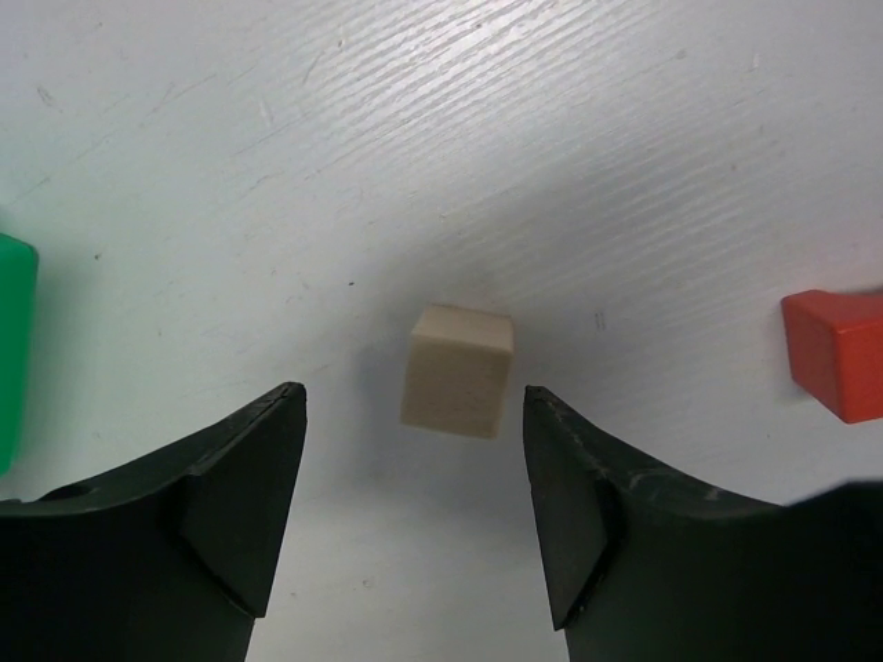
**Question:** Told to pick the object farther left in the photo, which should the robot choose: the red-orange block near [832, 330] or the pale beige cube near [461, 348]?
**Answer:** the pale beige cube

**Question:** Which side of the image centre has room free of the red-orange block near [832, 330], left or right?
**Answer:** left

